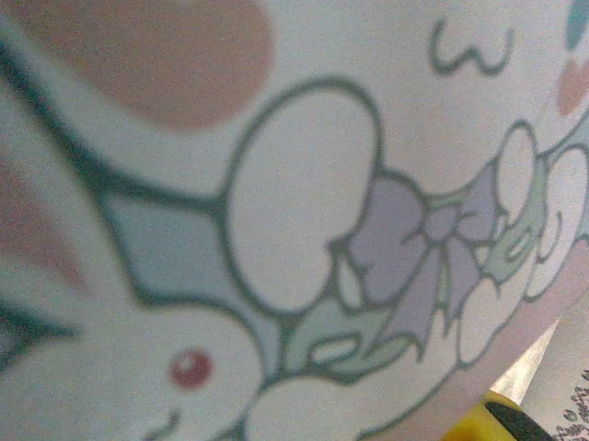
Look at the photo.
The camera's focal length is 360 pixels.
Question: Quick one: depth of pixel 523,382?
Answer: 17.8 in

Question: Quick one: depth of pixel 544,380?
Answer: 20.1 in

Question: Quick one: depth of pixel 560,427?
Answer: 19.0 in

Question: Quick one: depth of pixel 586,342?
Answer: 19.5 in

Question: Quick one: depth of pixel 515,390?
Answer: 17.3 in

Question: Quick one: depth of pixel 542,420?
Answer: 19.6 in

